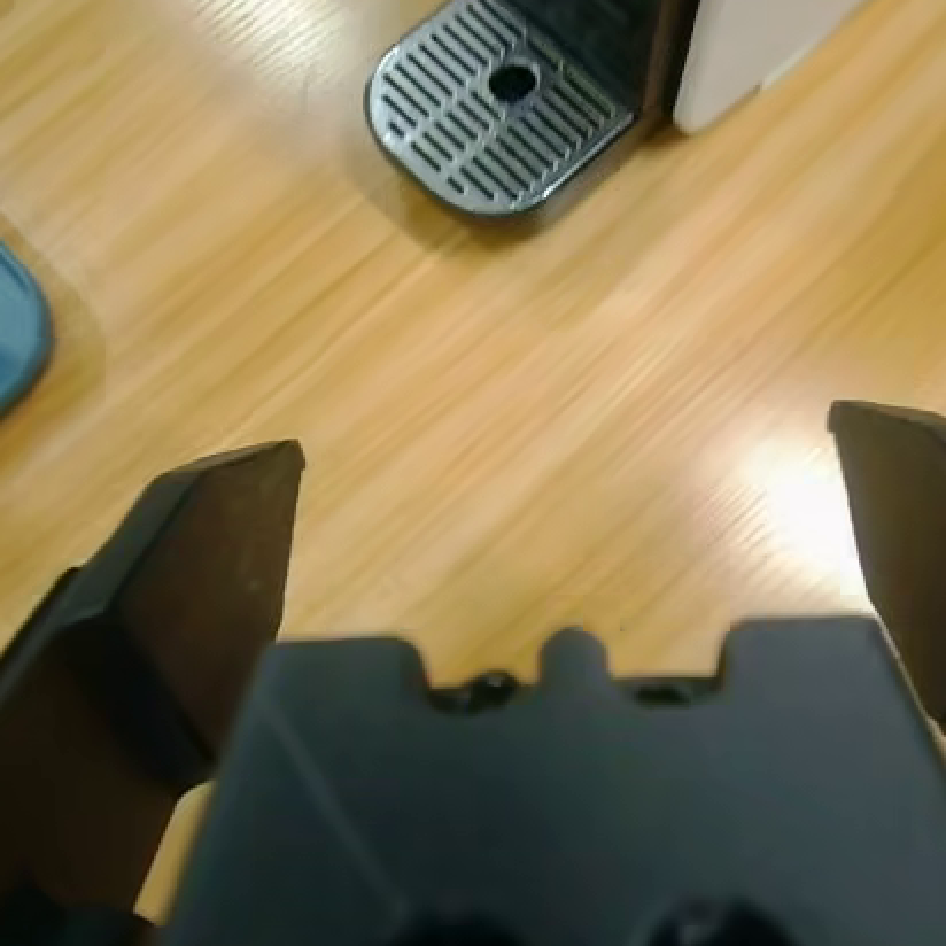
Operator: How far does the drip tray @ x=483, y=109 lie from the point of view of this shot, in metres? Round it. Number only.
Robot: 0.25
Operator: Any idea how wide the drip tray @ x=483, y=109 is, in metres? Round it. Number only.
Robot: 0.08
